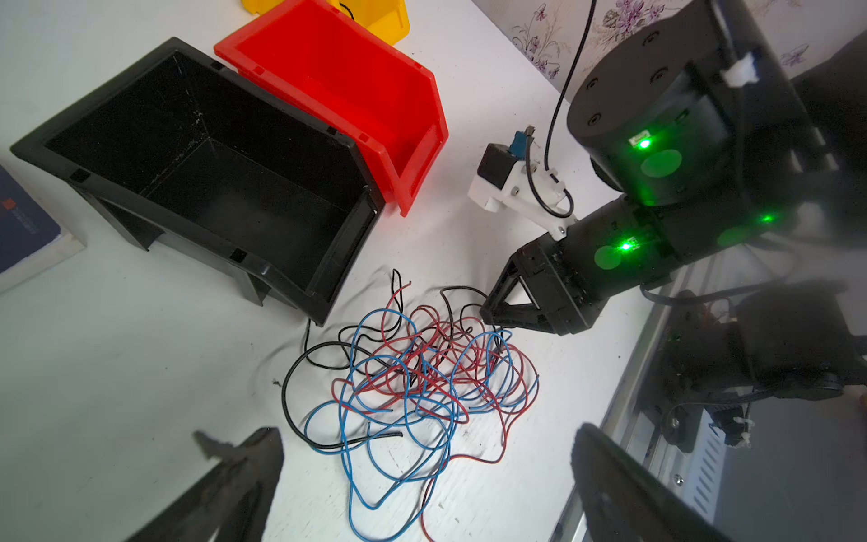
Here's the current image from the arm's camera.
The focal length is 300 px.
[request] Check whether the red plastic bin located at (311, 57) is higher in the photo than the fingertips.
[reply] yes
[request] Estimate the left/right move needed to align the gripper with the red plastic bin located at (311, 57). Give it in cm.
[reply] 12.1 centimeters to the left
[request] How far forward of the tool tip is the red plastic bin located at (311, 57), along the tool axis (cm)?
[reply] 31.4 centimeters
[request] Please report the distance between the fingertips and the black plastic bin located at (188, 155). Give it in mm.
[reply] 299 millimeters
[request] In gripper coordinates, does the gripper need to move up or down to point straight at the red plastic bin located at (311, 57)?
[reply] up
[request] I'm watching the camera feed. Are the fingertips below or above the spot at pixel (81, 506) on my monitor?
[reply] above
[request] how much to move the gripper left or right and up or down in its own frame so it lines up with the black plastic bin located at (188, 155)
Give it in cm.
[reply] 20.6 centimeters to the left / 5.1 centimeters up
